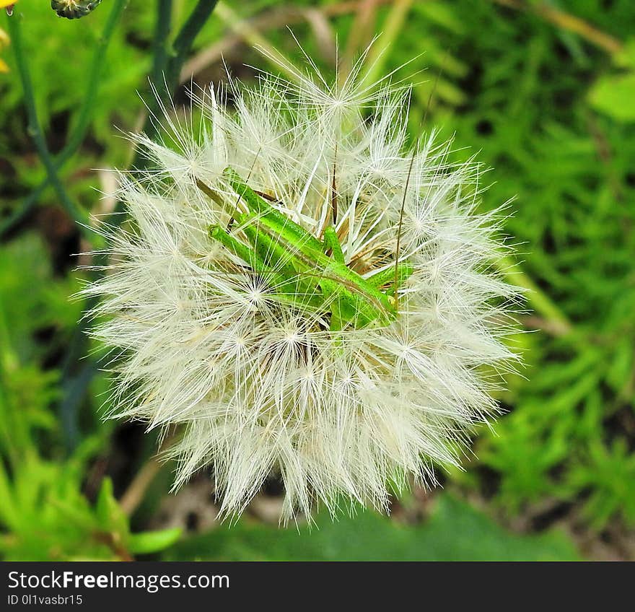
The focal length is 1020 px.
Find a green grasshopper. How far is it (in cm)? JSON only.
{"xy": [307, 263], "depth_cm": 10.8}
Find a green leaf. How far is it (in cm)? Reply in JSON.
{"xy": [153, 540], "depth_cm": 13.3}
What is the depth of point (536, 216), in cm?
19.7
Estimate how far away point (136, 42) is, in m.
0.198
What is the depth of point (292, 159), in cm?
12.0
